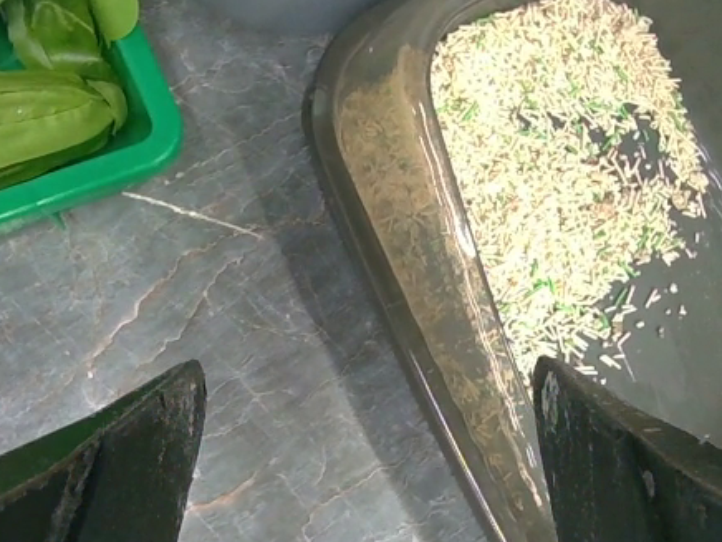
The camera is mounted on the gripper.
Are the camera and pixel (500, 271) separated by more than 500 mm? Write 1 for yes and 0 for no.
0

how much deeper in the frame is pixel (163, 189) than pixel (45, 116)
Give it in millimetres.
I'd say 54 mm.

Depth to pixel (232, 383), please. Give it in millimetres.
Depth: 312 mm.

